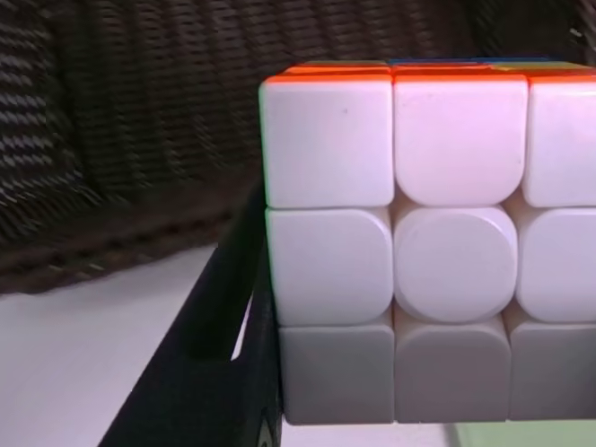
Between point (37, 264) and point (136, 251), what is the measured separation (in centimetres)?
4.0

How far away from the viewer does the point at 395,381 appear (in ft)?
0.34

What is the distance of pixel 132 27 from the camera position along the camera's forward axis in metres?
0.35

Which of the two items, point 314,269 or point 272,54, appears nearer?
point 314,269

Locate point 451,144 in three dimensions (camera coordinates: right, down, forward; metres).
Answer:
(0.024, -0.012, 0.088)

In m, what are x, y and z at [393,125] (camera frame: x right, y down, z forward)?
(0.015, -0.015, 0.089)

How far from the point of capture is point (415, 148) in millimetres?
89

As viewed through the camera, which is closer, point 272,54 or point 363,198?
point 363,198

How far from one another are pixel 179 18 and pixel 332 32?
8.9cm

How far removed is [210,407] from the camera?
0.08 meters

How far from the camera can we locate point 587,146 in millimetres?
85

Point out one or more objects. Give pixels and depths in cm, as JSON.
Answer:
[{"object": "puzzle cube", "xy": [453, 264], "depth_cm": 9.4}]

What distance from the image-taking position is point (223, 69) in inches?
13.26

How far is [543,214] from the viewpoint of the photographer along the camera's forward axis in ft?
0.29

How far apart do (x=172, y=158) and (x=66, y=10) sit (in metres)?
0.11

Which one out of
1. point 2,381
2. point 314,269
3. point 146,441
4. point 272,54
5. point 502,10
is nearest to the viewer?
point 146,441

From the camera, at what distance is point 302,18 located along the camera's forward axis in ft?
1.08

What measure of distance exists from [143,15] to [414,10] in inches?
6.17
